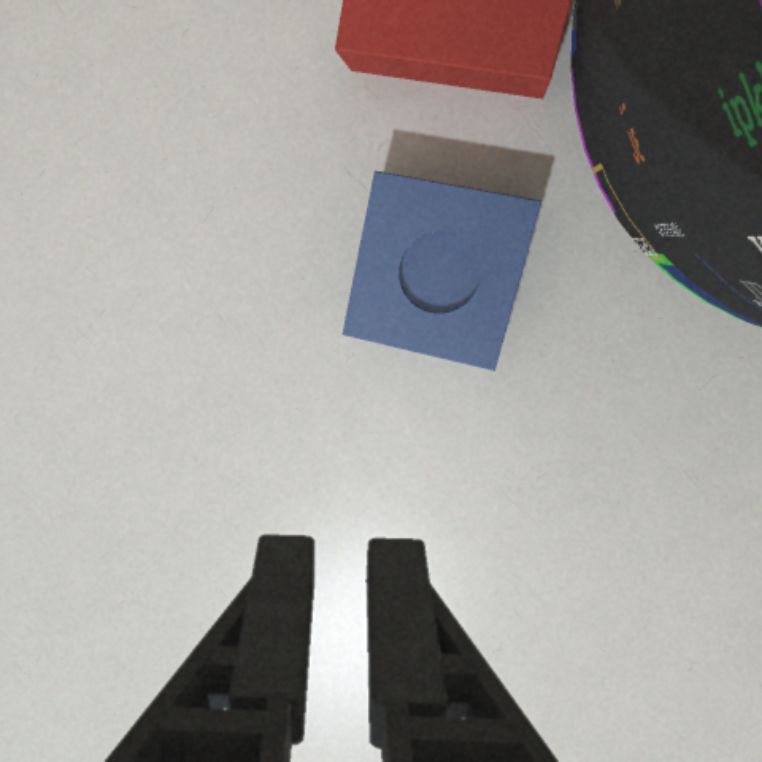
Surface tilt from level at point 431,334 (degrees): 0
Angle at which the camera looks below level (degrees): 74
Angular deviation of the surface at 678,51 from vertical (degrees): 0
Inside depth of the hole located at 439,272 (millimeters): 3
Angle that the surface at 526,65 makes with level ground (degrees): 2
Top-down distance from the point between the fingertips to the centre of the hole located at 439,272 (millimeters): 41
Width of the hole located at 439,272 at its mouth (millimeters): 34
